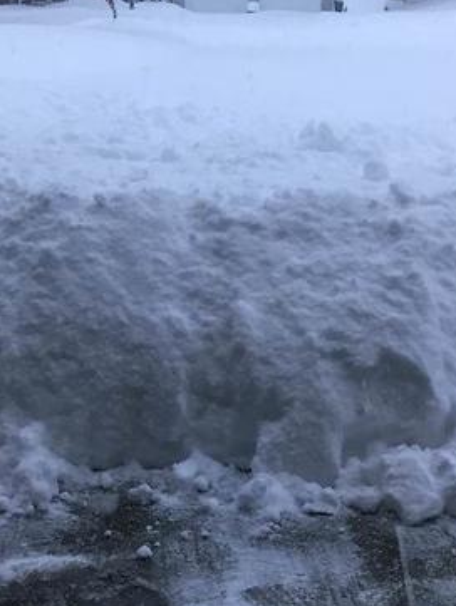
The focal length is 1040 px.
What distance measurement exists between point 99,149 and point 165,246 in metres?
1.50

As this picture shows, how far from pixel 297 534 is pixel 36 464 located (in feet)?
3.63

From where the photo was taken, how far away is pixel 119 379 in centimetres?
459

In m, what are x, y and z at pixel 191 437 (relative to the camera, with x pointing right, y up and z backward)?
(-0.15, -0.57, -4.48)

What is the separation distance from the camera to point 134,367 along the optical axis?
461 centimetres

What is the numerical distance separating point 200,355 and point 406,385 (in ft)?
2.97

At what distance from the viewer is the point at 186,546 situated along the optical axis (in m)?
3.83

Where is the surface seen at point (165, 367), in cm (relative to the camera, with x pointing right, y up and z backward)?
(-27, -28, -460)

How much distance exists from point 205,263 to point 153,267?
251mm

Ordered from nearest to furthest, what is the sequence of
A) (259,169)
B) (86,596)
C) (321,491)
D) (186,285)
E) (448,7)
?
(86,596) < (321,491) < (186,285) < (259,169) < (448,7)

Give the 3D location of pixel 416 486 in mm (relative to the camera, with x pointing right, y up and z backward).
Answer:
(736, -711, -4114)

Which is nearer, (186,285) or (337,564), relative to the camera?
(337,564)

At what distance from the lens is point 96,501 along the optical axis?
415cm

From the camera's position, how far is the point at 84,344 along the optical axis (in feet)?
15.4

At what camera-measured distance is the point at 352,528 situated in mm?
3962

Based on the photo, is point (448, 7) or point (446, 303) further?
point (448, 7)

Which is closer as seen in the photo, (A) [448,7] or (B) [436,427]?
(B) [436,427]

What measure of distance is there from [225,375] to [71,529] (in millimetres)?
1001

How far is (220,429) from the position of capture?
177 inches

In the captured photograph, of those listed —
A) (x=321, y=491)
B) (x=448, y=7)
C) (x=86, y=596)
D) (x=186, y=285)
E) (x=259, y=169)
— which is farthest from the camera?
(x=448, y=7)

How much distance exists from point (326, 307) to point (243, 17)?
2901 cm

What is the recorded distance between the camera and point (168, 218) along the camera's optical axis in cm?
530

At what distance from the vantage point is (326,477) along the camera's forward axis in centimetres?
425
